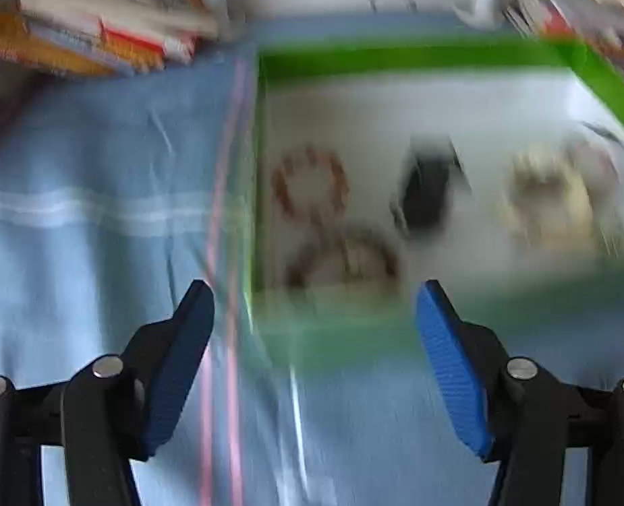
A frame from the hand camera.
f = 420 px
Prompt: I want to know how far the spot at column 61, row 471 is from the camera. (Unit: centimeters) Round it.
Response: 17 centimeters

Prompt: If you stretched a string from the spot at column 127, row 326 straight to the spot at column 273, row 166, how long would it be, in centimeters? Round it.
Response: 15 centimeters

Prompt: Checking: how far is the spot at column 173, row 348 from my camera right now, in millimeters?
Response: 86 millimeters

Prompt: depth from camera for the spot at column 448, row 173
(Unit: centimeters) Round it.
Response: 19 centimeters

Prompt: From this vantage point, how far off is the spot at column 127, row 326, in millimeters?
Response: 226 millimeters

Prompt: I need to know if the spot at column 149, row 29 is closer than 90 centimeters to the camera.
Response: yes

